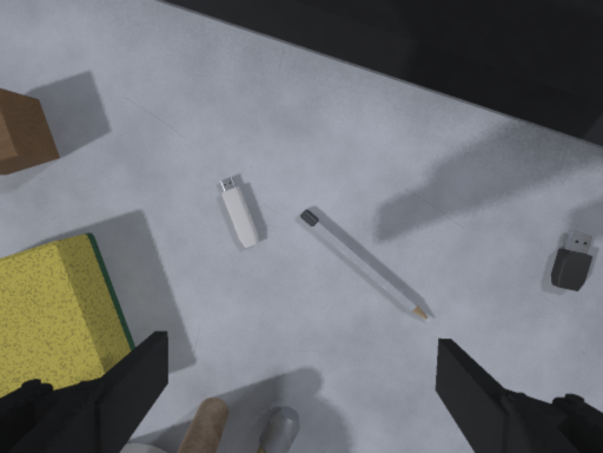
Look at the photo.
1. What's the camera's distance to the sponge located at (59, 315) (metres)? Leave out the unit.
0.224
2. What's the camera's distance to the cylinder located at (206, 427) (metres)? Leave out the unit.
0.237
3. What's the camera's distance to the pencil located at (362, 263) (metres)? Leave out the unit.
0.249
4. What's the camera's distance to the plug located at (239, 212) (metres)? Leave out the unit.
0.246
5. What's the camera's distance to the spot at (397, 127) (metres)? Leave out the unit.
0.245
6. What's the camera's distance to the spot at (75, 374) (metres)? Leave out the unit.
0.228
